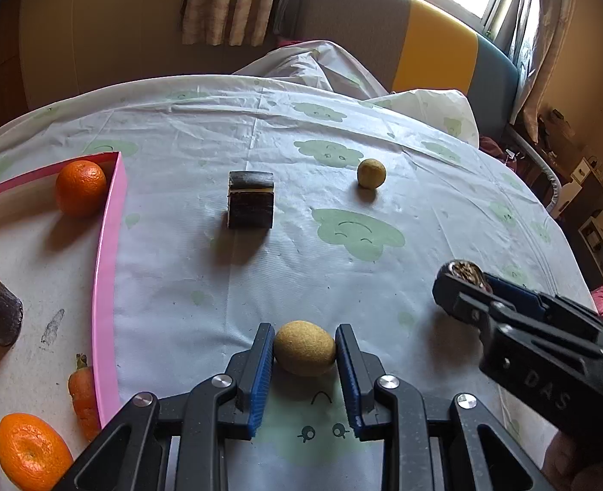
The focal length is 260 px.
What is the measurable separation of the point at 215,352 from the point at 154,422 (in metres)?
0.055

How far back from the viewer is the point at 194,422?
56 mm

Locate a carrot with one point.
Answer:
(83,395)

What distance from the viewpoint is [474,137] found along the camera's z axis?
501mm

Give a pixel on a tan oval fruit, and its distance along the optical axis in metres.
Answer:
(305, 348), 0.104 metres

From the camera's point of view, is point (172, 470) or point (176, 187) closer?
point (172, 470)

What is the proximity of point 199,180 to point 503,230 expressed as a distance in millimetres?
319

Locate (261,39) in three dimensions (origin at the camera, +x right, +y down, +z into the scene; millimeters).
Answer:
(-140, -730, 715)

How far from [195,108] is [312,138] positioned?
0.133 meters

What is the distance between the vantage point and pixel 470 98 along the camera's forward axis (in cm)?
86.9

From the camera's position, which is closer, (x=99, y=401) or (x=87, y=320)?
(x=99, y=401)

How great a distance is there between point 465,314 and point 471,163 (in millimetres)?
326

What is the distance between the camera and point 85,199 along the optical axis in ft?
0.400

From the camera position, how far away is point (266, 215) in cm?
14.4

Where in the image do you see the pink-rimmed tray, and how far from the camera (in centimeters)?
(107, 279), 10.5 centimeters

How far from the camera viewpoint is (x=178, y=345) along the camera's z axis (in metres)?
0.108

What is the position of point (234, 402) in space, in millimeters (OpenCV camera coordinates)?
(-21, 49, 70)

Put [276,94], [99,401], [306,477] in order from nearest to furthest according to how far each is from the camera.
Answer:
[99,401], [306,477], [276,94]

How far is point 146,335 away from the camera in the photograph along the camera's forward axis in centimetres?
10.6

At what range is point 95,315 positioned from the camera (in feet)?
0.263
